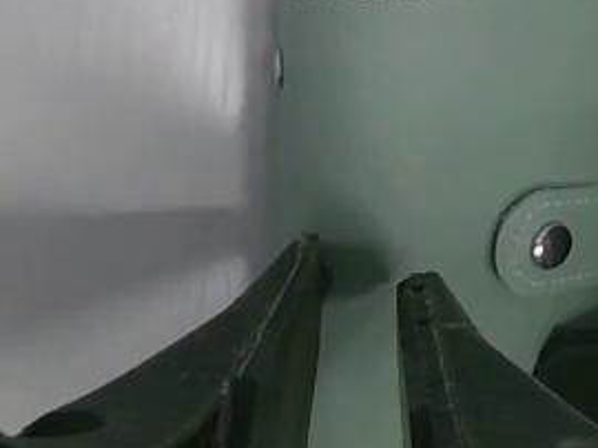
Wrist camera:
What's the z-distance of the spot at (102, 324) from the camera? 15.4 cm.
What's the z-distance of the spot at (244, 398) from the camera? 9.4 cm.
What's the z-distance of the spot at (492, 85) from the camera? 14.8 cm.
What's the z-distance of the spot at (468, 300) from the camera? 16.5 cm.
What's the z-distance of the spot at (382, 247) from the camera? 15.4 cm.
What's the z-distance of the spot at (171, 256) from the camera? 15.5 cm.
